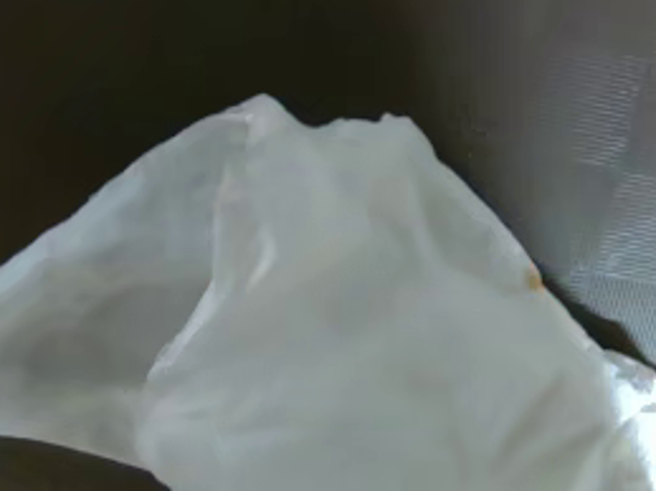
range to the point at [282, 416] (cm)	8.6
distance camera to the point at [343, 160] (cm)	8.8
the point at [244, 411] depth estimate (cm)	8.7
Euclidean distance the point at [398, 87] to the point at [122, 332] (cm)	4.1
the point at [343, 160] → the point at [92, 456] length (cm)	4.6
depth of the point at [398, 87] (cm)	9.0
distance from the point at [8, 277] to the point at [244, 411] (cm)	3.0
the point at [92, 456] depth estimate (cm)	10.1
